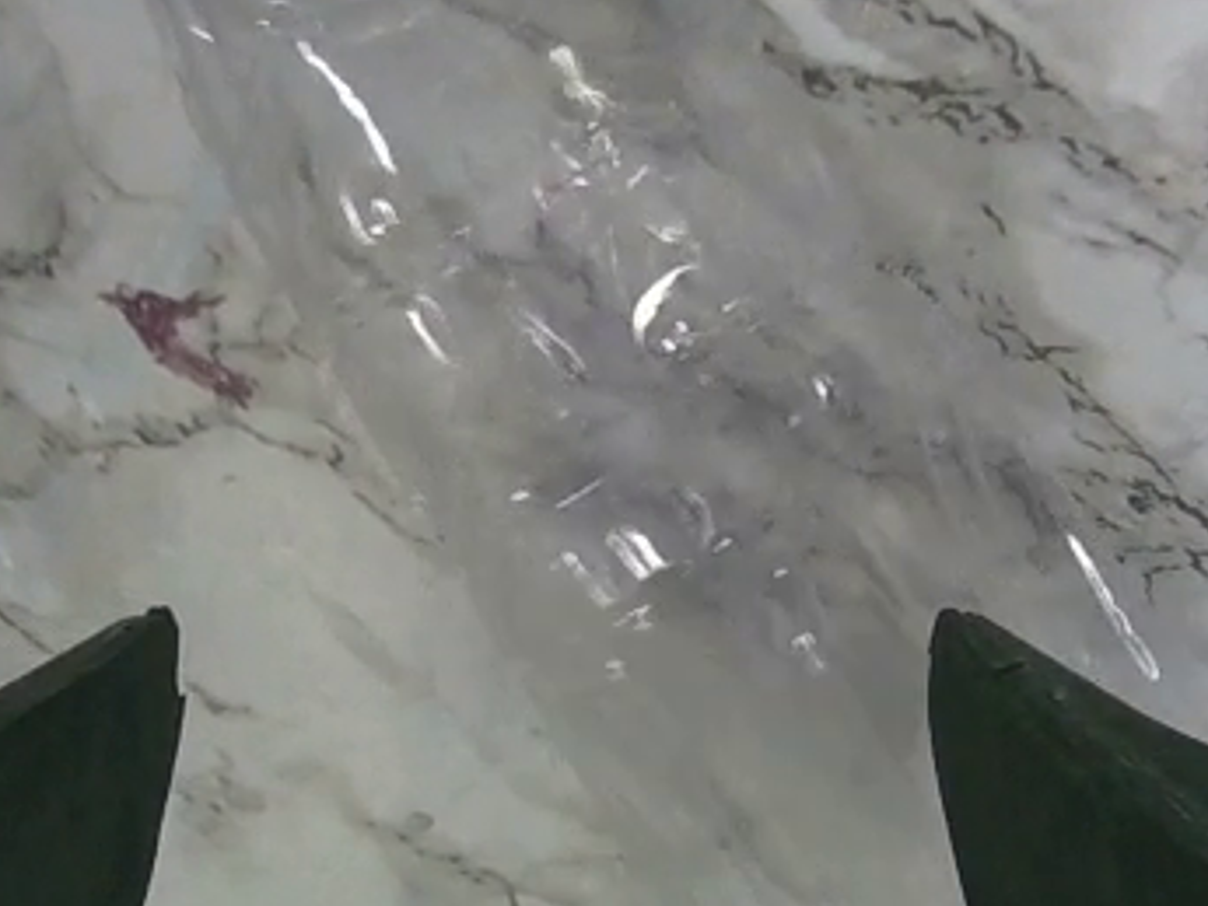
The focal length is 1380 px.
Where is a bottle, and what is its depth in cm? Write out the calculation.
Position in the image: (565, 232)
Opposite edges: (397, 469), (850, 190)
Apparent size = √((850 − 397)² + (469 − 190)²) = 532 px
Actual size ≈ 7.9 cm
Depth = focal length × actual size ÷ apparent size = 1380 × 7.9 ÷ 532 = 20.5 cm
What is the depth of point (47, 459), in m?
0.225
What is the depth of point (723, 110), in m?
0.190
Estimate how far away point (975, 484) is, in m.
0.195
